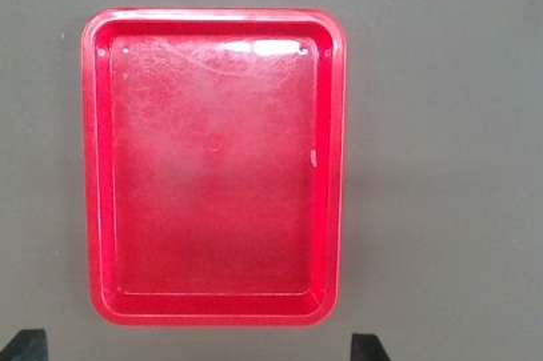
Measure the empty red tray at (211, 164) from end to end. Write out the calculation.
Actual size ≈ 33.3 cm
Endpoints: (214, 9), (214, 325)
Size in pixels = 325 − 9 = 316 px
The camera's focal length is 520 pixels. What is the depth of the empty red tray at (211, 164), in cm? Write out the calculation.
Distance = focal length × actual size / size in pixels = 520 × 33.3 / 316 = 54.8 cm
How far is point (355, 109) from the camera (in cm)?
55.1
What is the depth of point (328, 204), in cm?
54.6
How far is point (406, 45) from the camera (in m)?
0.542
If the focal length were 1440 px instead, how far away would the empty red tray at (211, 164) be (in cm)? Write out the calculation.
Distance = focal length × actual size / size in pixels = 1440 × 33.3 / 316 = 151.7 cm
